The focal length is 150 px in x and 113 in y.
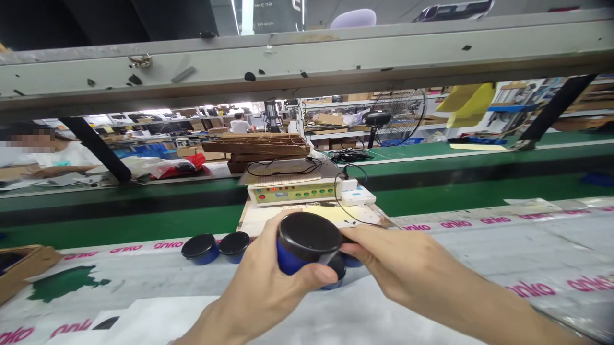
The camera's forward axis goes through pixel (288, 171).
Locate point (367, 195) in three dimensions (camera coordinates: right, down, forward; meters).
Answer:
(0.225, 0.090, 0.425)

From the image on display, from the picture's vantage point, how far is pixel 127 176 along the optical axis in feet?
2.482

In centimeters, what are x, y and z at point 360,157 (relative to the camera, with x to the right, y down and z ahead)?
(40.4, -10.5, 83.8)

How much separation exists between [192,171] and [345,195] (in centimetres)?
80.5

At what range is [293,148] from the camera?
681 millimetres

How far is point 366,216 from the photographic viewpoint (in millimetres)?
375

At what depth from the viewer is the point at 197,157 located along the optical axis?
951mm

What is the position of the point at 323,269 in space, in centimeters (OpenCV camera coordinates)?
(2.4, 9.0, 10.4)

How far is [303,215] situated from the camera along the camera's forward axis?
0.513 ft

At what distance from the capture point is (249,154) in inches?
28.99

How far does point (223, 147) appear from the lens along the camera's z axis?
66.9cm

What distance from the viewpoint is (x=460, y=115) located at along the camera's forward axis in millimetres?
674

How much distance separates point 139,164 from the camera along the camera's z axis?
0.864 meters
